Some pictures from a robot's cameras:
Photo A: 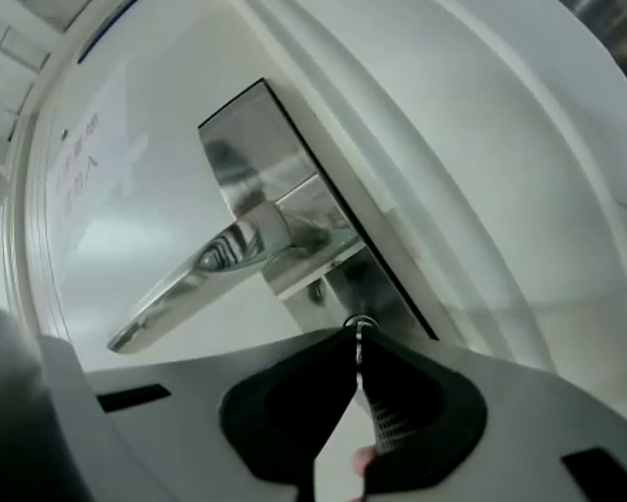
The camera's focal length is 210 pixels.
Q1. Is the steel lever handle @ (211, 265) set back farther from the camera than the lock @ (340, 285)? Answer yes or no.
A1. No

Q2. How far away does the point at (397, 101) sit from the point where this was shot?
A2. 3.4 in

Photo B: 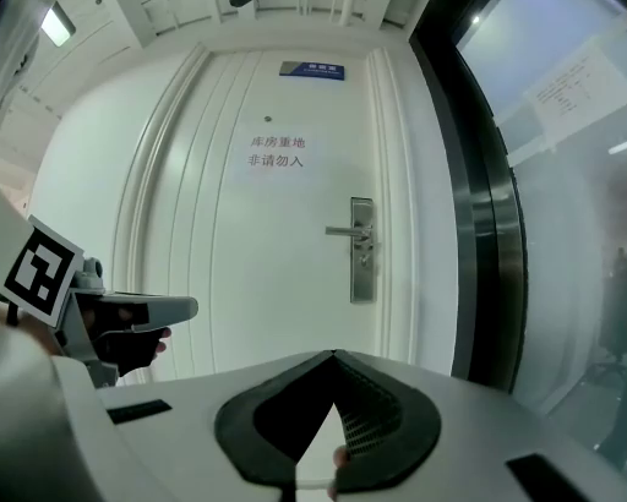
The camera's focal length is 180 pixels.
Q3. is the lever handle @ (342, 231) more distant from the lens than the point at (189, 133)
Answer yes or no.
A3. No

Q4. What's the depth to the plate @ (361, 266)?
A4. 21.3 in

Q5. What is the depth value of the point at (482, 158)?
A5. 19.7 in

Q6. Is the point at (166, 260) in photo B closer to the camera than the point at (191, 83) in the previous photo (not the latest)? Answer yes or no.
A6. No

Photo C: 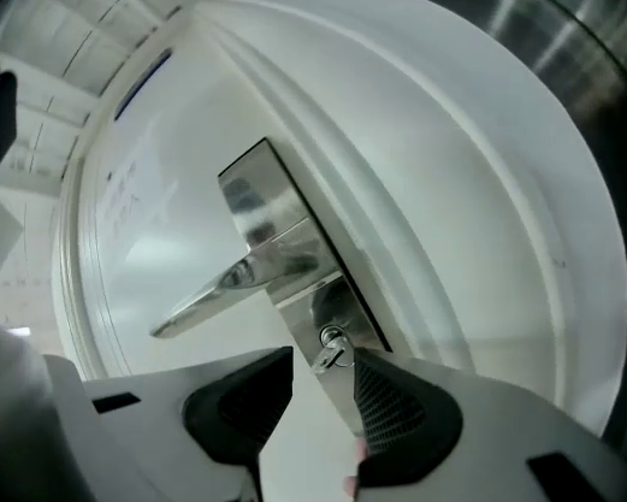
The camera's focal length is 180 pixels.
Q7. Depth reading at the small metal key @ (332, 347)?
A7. 5.3 in

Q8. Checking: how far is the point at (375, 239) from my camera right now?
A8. 4.4 in

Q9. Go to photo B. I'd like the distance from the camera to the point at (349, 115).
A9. 24.0 in

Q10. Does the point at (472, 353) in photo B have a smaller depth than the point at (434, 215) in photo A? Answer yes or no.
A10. No

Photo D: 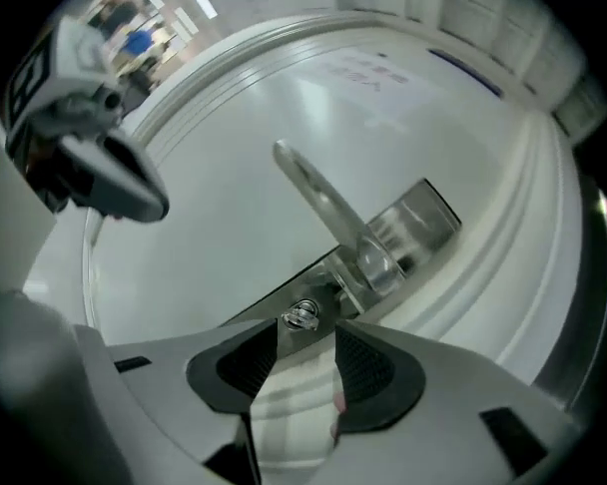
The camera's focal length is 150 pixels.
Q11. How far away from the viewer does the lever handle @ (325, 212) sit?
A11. 3.7 in

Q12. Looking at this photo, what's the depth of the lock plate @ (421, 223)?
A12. 5.2 in

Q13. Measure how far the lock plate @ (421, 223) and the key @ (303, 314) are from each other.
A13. 6.0 in

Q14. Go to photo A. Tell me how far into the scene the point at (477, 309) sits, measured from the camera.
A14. 3.5 in

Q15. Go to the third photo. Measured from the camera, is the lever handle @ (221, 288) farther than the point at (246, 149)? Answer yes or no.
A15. No

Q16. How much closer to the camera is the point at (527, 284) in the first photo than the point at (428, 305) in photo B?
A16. 16.8 in

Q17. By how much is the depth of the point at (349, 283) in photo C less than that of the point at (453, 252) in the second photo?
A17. 15.5 in

